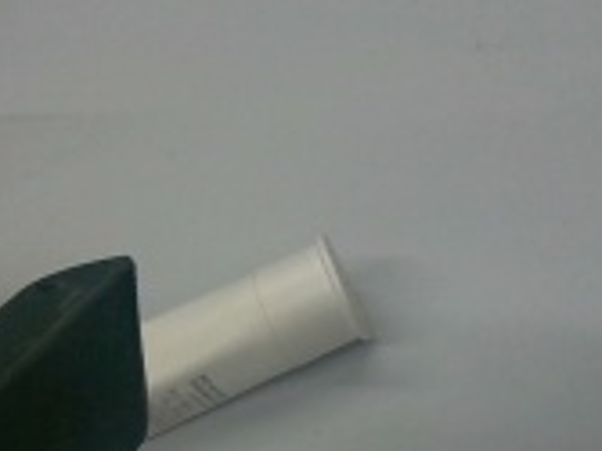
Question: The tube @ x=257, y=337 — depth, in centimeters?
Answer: 17.5

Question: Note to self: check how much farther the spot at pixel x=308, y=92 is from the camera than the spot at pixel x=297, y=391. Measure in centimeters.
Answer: 6.5

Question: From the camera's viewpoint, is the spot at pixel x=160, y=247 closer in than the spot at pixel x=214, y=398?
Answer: No

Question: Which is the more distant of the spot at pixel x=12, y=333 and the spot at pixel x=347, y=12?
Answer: spot at pixel x=347, y=12

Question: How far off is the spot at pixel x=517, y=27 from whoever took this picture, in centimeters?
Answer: 24.0

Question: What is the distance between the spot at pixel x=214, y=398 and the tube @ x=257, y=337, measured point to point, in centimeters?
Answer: 1.9

